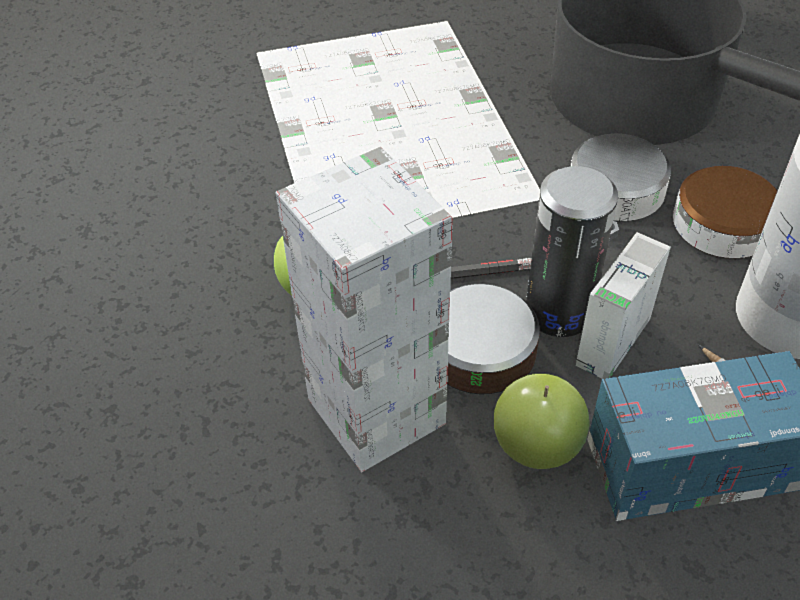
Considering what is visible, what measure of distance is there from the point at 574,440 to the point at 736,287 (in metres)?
0.236

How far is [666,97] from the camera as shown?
2.730ft

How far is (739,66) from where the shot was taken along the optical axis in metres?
0.796

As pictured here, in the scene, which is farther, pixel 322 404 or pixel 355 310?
pixel 322 404

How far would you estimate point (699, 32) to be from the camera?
0.928 meters

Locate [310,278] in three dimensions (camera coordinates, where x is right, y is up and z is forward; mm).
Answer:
(-53, 13, 549)

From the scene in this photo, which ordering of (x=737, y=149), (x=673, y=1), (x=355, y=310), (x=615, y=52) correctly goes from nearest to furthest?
(x=355, y=310)
(x=615, y=52)
(x=737, y=149)
(x=673, y=1)

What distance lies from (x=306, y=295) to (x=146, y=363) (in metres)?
0.204

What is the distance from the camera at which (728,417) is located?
585mm

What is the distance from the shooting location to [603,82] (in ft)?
2.749

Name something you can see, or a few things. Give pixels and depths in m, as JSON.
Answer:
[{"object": "pot", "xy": [653, 85], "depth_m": 0.822}, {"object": "box", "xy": [370, 301], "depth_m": 0.525}]

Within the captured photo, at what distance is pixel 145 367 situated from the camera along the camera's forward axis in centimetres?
71.2

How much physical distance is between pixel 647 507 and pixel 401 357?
193 mm

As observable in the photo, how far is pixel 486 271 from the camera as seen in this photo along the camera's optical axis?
0.762m

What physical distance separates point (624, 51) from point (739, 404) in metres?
0.498

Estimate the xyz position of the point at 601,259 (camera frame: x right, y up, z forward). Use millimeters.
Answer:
(144, 29, 666)

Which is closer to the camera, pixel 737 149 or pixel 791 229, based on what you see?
pixel 791 229

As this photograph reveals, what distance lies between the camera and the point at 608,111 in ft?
2.811
